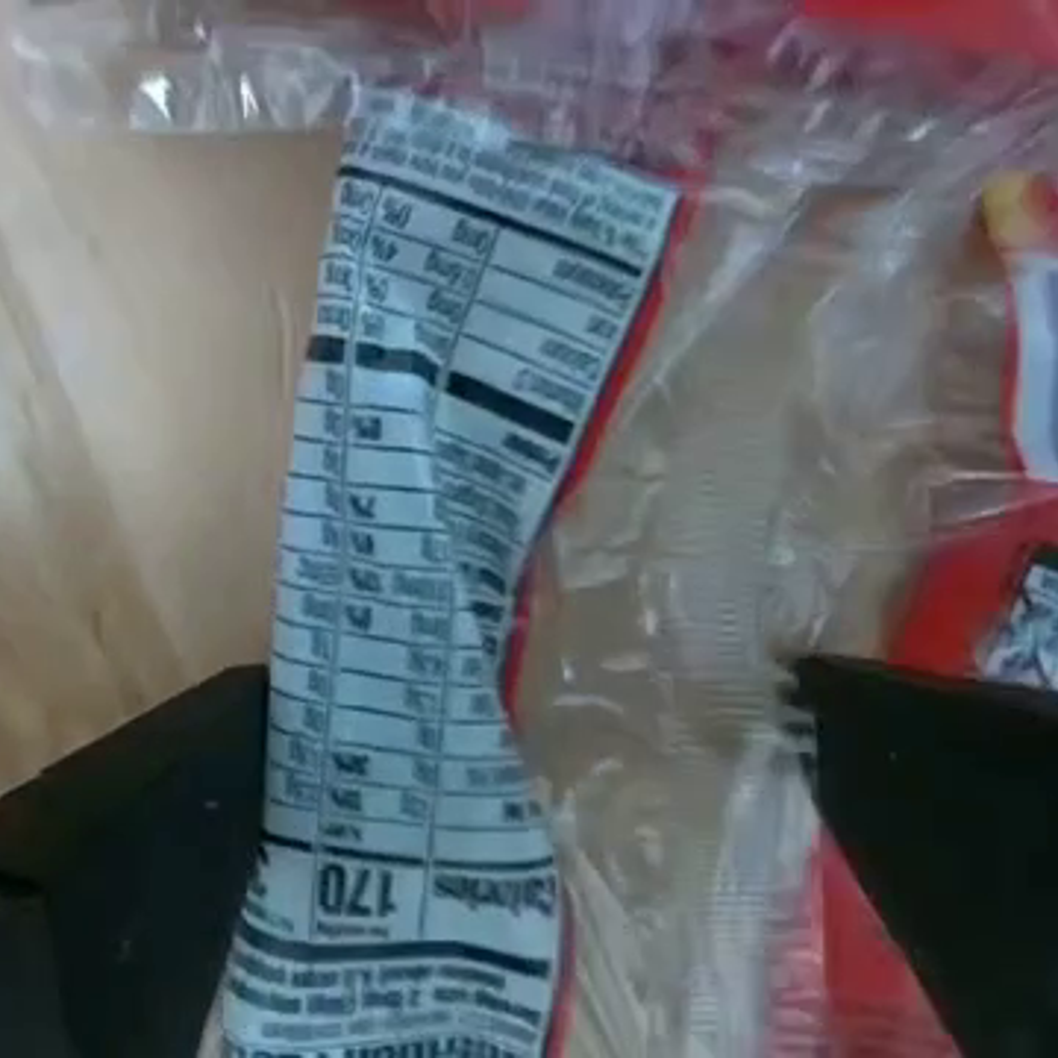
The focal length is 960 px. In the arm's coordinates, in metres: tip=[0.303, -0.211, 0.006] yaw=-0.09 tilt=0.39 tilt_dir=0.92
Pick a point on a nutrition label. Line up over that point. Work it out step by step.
Nutrition label: pixel (498, 233)
Where the gripper would land: (531, 704)
Gap right in the picture ~ -0.008 m
Gap up in the picture ~ 0.051 m
Picture right, in the arm's axes = (cos(yaw), sin(yaw)) = (cos(-0.09), sin(-0.09)) = (0.996, -0.090)
Picture up, in the arm's axes = (-sin(yaw), cos(yaw)) = (0.090, 0.996)
Move = gap right * picture right + gap up * picture up = -0.008 * (0.996, -0.090) + 0.051 * (0.090, 0.996) = (-0.003, 0.052) m
Target = tip + move = (0.303, -0.211) + (-0.003, 0.052) = (0.300, -0.159) m
Length of the move = sqrt((-0.003)**2 + 0.052**2) = 0.052 m
Lined up before moving (within 0.02 m)? 0.052 >= 0.02, so no
